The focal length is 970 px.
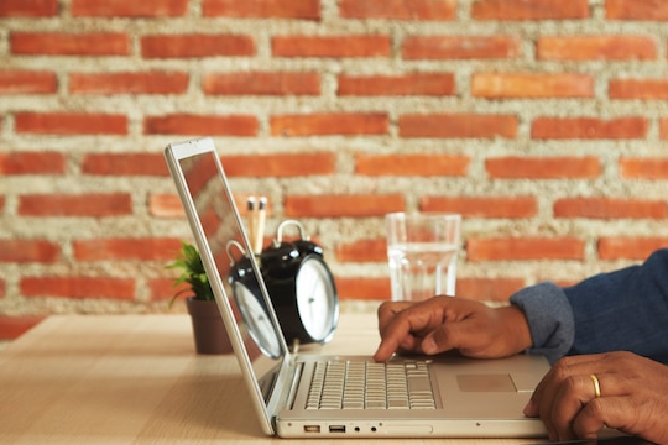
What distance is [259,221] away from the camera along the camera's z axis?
1.43 meters

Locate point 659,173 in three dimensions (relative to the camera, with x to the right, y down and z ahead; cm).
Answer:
(67, -10, 199)

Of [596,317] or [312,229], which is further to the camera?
[312,229]

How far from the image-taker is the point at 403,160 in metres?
2.00

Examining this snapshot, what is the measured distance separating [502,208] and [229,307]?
46.7 inches

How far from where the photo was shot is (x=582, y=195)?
1997 millimetres

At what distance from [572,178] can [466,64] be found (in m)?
0.32

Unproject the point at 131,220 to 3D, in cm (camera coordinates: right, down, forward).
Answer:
(-42, 0, 202)

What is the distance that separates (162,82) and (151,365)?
2.94 feet

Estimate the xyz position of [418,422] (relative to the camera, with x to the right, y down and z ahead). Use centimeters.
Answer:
(8, 19, 90)

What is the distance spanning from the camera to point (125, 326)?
1.50 m

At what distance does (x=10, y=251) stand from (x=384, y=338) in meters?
1.15

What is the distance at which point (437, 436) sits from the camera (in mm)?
905

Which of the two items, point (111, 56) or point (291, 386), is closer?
point (291, 386)

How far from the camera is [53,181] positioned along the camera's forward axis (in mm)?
2013

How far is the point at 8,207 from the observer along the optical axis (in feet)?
6.62

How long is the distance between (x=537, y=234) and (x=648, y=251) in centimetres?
23

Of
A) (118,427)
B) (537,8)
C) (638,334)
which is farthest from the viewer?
(537,8)

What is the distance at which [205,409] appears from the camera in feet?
3.36

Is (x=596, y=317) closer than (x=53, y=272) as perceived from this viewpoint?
Yes

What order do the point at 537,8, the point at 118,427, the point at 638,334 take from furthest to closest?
the point at 537,8
the point at 638,334
the point at 118,427

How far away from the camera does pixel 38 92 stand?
2005mm

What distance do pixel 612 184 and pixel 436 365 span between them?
1000 mm
